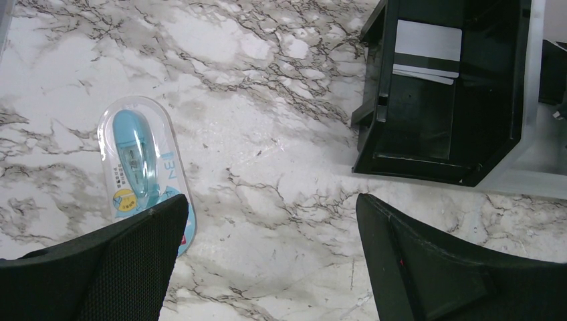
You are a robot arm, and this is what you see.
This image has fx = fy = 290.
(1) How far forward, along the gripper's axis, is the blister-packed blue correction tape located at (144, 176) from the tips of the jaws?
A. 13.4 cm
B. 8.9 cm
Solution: B
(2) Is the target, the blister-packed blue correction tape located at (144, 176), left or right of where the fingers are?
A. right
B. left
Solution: B
